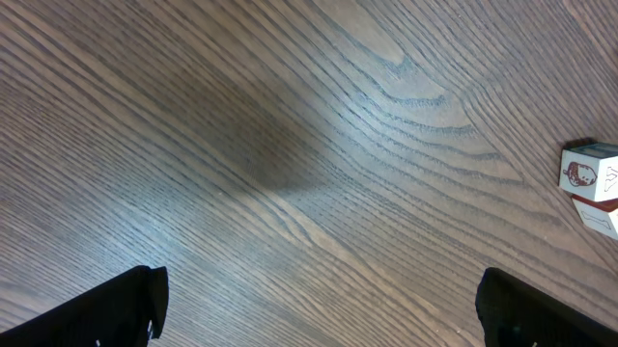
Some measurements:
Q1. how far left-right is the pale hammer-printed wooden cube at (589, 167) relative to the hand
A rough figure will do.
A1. Maybe 7 inches right.

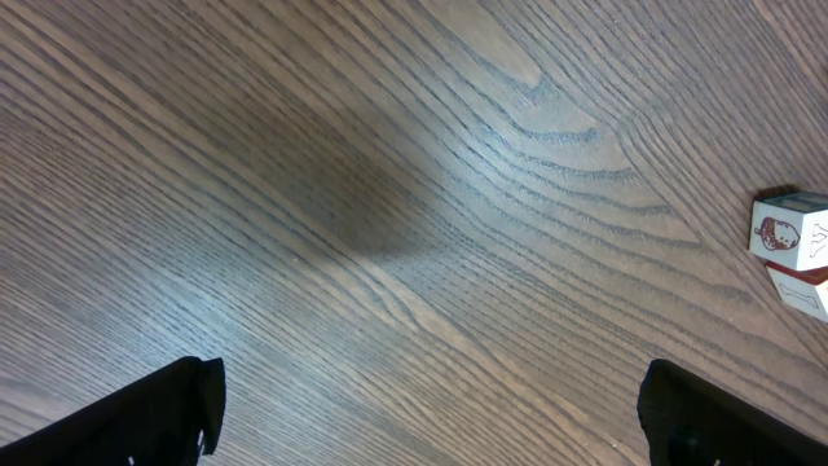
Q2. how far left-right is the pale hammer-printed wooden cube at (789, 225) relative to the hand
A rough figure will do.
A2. Maybe 7 inches right.

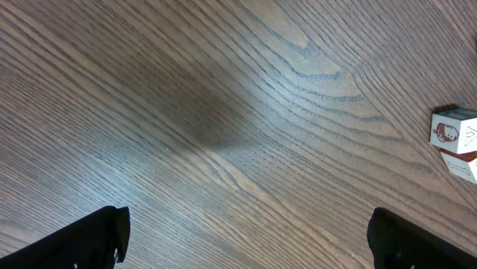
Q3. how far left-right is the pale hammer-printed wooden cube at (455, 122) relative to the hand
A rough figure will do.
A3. Maybe 7 inches right.

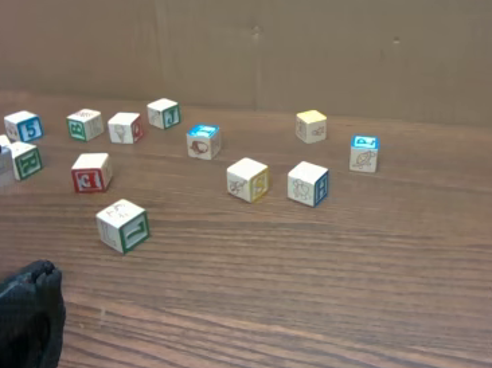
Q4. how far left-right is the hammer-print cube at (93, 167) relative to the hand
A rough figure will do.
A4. Maybe 8 inches left.

